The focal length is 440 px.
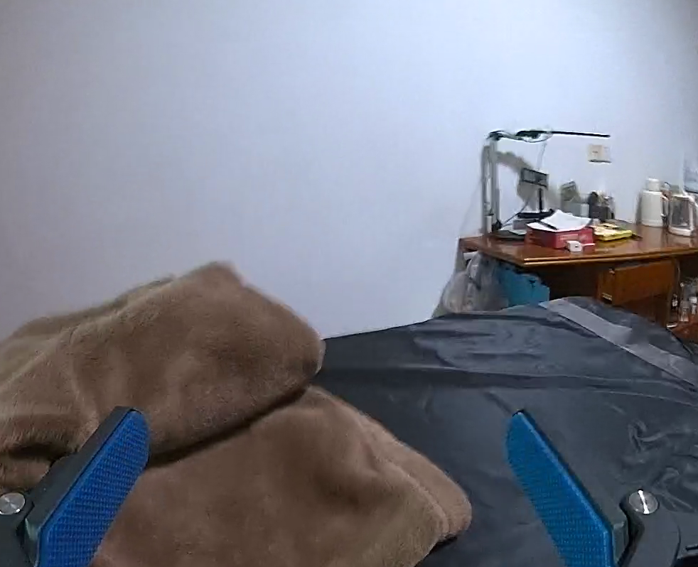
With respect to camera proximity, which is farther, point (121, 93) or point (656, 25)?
point (656, 25)

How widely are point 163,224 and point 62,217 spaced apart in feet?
1.215

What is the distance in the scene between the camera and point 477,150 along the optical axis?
155.1 cm

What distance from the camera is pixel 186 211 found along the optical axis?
4.463ft

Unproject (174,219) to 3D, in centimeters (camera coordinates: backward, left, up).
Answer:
(-135.7, 57.1, 21.1)

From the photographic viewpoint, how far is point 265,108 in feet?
4.317

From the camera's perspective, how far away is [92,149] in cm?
120.6

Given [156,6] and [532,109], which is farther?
[532,109]

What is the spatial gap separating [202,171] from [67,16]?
753mm

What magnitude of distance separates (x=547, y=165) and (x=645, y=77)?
2.970ft

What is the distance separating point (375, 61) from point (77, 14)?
104.0 centimetres

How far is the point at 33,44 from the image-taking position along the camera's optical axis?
40.41 inches

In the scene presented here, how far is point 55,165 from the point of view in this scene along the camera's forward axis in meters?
1.182

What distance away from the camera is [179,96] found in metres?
1.234

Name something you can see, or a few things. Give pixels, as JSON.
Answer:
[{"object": "folded brown fleece garment", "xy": [206, 443]}, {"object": "dark sheet-covered bed", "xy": [640, 421]}, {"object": "wooden desk", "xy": [611, 258]}]

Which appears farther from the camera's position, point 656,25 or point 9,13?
point 656,25

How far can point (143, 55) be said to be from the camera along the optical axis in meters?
1.157

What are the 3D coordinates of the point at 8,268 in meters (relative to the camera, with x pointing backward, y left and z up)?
(-1.230, 1.216, 0.052)
